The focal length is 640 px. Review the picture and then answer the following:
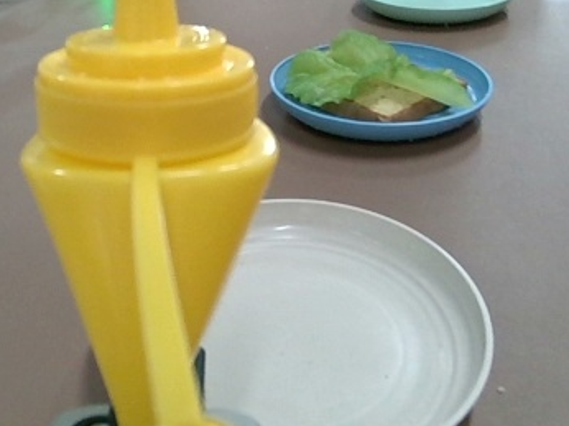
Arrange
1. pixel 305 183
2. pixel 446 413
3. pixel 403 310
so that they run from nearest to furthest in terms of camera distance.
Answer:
pixel 446 413, pixel 403 310, pixel 305 183

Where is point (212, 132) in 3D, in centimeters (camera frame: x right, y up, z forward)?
(-1.2, 1.3, 10.4)

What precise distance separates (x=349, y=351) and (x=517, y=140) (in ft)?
0.94

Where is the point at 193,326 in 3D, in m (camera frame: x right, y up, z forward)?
(-0.017, -0.020, 0.116)

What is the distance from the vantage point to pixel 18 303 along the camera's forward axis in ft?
1.22

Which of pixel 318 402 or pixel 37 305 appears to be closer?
pixel 318 402

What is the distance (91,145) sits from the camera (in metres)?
0.10

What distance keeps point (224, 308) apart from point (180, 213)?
10.56 inches

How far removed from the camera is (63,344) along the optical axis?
34.6 cm

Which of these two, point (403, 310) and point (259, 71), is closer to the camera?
point (403, 310)

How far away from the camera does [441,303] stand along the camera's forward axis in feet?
1.18

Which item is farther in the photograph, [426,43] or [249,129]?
[426,43]

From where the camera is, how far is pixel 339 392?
31.9 centimetres

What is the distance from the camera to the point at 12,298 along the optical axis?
37.7 cm

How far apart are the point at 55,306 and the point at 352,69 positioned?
34.7cm

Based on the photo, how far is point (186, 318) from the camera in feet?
0.37

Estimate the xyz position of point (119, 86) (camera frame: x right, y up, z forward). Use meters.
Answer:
(-0.026, 0.020, 0.097)

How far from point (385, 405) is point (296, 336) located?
0.197ft

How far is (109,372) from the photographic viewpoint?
0.11 m

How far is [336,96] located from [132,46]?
0.47 m

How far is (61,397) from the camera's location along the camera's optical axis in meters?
0.32

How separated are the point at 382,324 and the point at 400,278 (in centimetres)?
3.5

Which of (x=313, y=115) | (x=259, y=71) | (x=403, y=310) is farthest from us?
(x=259, y=71)
